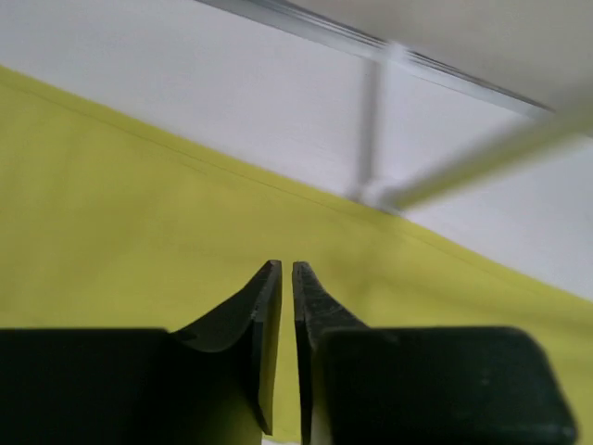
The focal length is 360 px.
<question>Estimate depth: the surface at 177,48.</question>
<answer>35.7 cm</answer>
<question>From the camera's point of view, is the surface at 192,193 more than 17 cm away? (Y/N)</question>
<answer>Y</answer>
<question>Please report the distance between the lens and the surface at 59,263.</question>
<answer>28.8 cm</answer>
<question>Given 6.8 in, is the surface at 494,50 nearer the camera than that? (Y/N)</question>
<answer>N</answer>
